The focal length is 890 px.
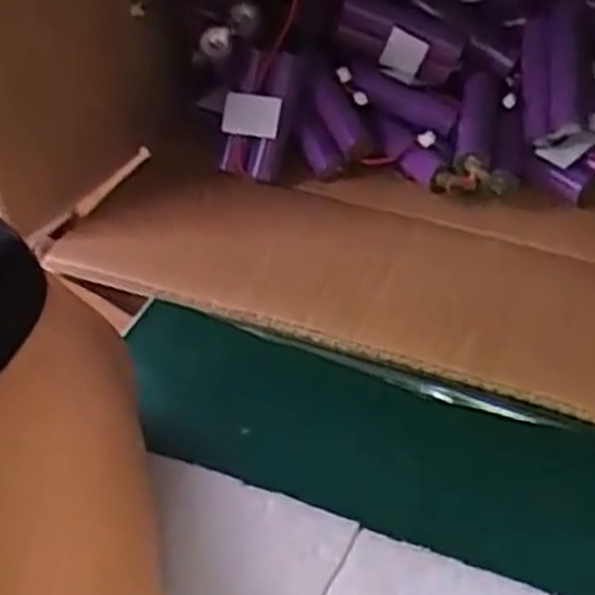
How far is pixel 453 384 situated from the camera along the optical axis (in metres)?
0.379

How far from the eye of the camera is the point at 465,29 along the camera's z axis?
49.6 cm

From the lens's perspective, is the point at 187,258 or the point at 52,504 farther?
the point at 187,258

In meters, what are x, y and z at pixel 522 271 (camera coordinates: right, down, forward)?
(0.110, -0.012, 0.442)

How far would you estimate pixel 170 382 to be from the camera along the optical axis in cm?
38.1

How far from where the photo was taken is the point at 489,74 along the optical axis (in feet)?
1.617

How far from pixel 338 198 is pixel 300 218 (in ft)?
0.085

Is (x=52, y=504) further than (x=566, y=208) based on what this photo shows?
No

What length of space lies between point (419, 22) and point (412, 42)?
0.011 m

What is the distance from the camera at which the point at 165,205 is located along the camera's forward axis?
0.478m

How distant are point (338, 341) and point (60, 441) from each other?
0.161 meters

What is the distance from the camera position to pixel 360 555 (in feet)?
1.009

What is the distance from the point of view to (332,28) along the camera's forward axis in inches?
19.29

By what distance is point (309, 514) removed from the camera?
1.049ft

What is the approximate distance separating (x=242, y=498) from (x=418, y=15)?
0.924ft

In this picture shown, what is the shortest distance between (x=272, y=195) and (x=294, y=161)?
2.3 cm

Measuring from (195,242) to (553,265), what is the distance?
0.177m

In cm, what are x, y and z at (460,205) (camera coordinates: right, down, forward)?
(8.4, -4.6, 46.7)

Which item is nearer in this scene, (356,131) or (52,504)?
(52,504)

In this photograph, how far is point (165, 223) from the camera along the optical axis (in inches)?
18.10

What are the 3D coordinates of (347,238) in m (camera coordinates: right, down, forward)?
(0.025, -0.029, 0.456)
